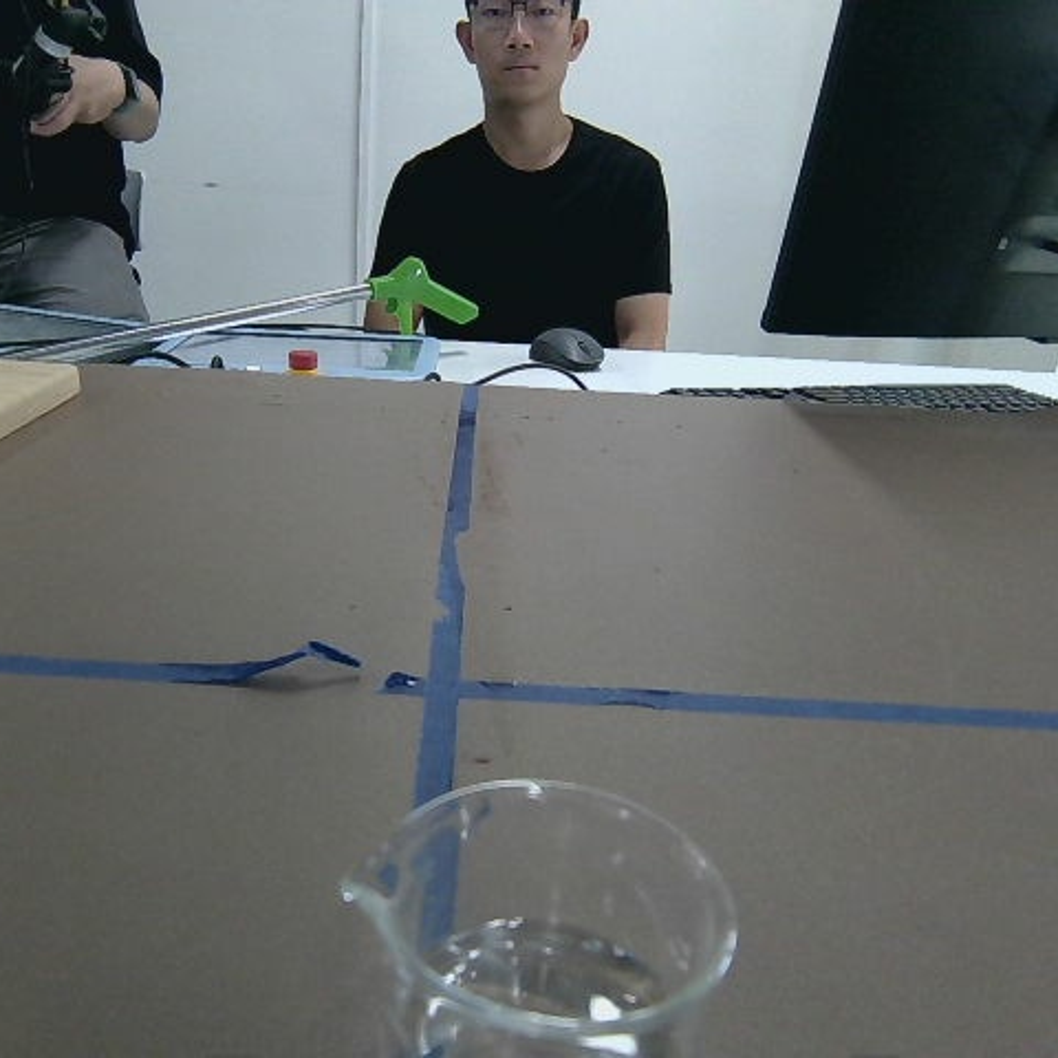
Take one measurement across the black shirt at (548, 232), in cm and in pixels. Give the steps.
True size ≈ 46.9 cm
Edge pixels: (381, 228), (669, 235)
Apparent size = √((669 − 381)² + (235 − 228)²) = 288 px
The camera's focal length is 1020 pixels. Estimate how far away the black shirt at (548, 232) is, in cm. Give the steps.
Depth = focal length × true size / apparent size = 1020 × 46.9 / 288 = 166.1 cm
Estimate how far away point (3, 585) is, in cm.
36.3
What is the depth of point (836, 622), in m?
0.370
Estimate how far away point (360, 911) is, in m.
0.221
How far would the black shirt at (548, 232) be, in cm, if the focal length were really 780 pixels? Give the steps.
Depth = focal length × true size / apparent size = 780 × 46.9 / 288 = 127.0 cm
